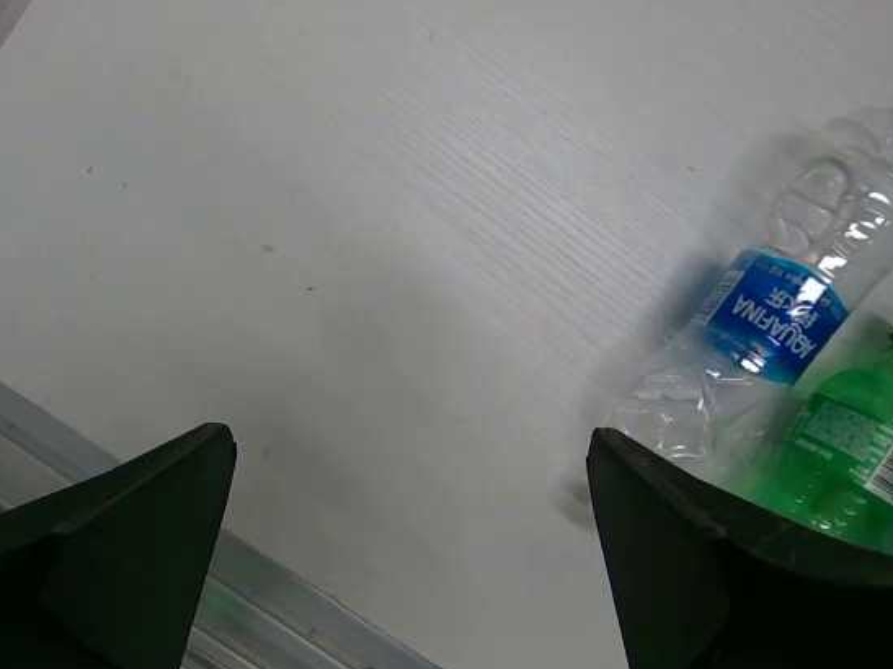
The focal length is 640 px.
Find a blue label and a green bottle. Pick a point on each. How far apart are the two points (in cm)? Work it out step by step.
Blue label: pixel (771, 314), depth ~ 28.8 cm
Green bottle: pixel (869, 436), depth ~ 29.7 cm
Gap in the image plane ~ 7.6 cm
Depth gap = 29.7 - 28.8 = 0.9 cm
Straight-line distance = sqrt(gap in the image plane**2 + depth gap**2) = sqrt(7.6**2 + 0.9**2) = 7.7 cm
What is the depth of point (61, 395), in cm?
32.5
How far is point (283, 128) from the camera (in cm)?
31.3
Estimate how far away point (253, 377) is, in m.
0.33
